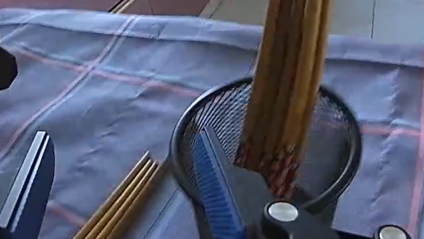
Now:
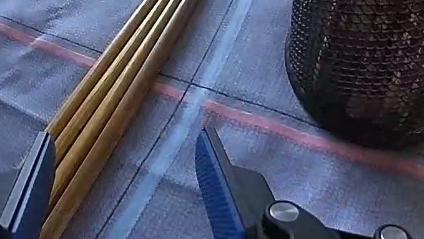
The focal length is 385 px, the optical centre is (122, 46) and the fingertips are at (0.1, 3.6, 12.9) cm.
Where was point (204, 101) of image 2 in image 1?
out of view
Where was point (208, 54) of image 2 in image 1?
[153, 227]
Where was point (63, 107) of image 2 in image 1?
out of view
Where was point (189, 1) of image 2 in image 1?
[148, 188]
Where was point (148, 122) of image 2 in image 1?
out of view
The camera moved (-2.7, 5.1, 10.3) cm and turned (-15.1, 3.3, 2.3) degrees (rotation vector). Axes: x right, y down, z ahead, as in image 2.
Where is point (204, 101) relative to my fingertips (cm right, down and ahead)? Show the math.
Match in image 1: out of view, so can't triangulate
Depth ≈ 14.7 cm
Right of the camera = (x − centre x) × depth / focal length = (204 − 122) × 14.7 / 385 = 3.1 cm
Down from the camera = (y − centre y) × depth / focal length = (101 − 46) × 14.7 / 385 = 2.1 cm
From the fingertips = (right, down, depth) − fingertips = (3.1, 2.1, 14.7) − (0.1, 3.6, 12.9) = (3.0, -1.5, 1.8) cm
If I closed now, would that point be between the fingertips? no
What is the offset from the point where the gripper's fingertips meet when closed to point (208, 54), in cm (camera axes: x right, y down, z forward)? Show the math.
Match in image 1: (153, 227)
Lens distortion: noticeable, but triangulation still works here
With the camera's turn undone = (153, 227) rotated by (15.1, -3.3, -2.3) degrees = (134, 113)
Shift in x = 134 − 208 = -74 px
Pixels from centre = 134 − 122 = 12 px
Depth = (focal length × move right − pixels from centre × move ahead) / shift = (385 × (-2.7) − 12 × 10.3) / (-74) = (-1039.5 − 123.6) / (-74) = -1163.1 / (-74) = 15.7 cm
Right of the camera = (x − centre x) × depth / focal length = (208 − 122) × 15.7 / 385 = 3.5 cm
Down from the camera = (y − centre y) × depth / focal length = (54 − 46) × 15.7 / 385 = 0.3 cm
From the fingertips = (right, down, depth) − fingertips = (3.5, 0.3, 15.7) − (0.1, 3.6, 12.9) = (3.4, -3.3, 2.8) cm
If I closed now, would that point be between the fingertips? no
